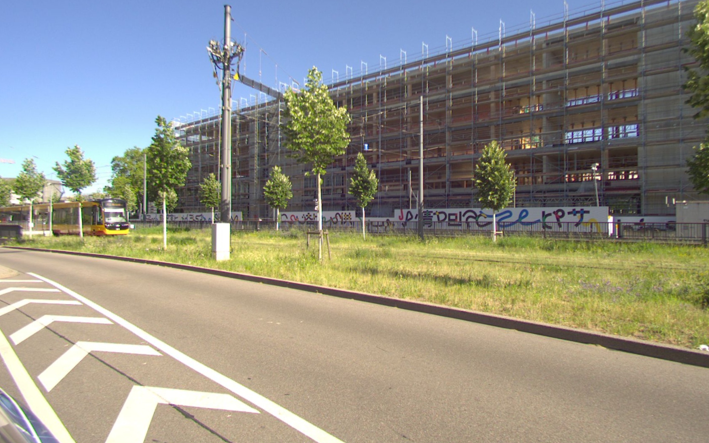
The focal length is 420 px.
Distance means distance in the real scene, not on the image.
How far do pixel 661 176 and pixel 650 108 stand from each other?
19.7ft

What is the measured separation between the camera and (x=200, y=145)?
7926 centimetres

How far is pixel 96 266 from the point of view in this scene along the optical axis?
14.2 m

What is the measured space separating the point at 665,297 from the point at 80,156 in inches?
1150

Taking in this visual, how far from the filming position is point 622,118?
4225 cm

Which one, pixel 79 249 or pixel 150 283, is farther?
pixel 79 249

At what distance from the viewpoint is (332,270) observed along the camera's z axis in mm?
10279

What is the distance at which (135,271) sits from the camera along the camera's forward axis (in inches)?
487

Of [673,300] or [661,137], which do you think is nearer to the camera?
[673,300]

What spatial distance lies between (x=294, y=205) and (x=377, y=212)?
17652 mm

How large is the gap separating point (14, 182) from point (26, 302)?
30.2 m

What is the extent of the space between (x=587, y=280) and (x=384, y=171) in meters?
44.7

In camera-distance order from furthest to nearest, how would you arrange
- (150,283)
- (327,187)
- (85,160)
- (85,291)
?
(327,187) > (85,160) > (150,283) > (85,291)

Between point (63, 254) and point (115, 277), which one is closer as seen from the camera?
point (115, 277)

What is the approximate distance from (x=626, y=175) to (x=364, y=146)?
32691 millimetres

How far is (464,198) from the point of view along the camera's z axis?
45777 millimetres

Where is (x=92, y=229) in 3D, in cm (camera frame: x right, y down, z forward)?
(-2294, 64, 3683)

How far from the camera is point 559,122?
39441 millimetres

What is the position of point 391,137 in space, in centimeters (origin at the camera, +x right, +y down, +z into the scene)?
(485, -1052, 5375)

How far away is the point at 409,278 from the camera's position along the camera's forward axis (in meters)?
9.85

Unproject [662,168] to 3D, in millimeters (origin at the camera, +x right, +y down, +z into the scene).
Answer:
(26823, -4465, 36156)

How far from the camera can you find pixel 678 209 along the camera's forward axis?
3556 centimetres

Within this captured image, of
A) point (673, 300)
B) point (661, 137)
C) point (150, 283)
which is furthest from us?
point (661, 137)
